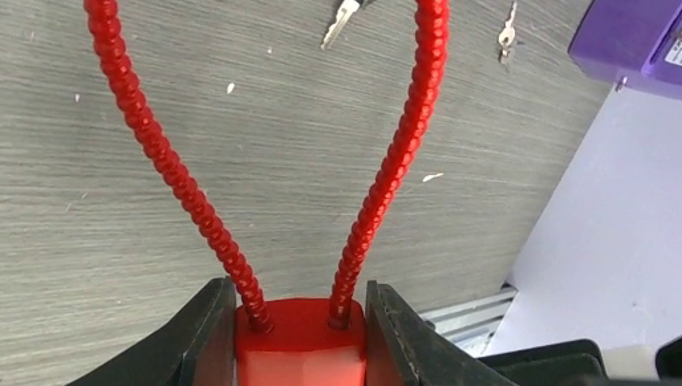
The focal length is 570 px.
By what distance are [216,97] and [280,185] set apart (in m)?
0.085

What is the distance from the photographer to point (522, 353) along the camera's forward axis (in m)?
0.218

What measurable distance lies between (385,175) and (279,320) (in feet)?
0.160

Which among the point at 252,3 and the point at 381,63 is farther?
the point at 381,63

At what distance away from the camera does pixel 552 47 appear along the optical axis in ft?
1.729

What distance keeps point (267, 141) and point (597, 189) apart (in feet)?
1.711

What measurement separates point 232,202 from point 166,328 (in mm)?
243

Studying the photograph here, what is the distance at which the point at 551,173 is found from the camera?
2.225 feet

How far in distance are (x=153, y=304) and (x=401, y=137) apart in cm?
26.6

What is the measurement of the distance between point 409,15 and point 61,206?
239mm

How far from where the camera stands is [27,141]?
239mm

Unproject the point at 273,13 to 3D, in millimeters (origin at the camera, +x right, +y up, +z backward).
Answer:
(-35, 92, -299)

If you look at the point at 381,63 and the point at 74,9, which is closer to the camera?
the point at 74,9

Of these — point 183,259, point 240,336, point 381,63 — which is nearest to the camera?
point 240,336

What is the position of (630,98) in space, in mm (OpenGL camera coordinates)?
(337, 109, -693)

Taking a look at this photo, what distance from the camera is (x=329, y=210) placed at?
16.29 inches

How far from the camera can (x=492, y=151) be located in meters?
0.546

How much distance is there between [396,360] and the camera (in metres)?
0.089

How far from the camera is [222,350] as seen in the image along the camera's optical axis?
4.53 inches

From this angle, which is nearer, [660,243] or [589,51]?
[589,51]

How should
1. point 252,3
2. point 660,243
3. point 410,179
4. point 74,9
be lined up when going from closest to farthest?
1. point 74,9
2. point 252,3
3. point 410,179
4. point 660,243

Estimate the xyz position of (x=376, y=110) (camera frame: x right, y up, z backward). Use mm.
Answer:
(23, 56, -397)

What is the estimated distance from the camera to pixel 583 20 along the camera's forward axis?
0.542 metres
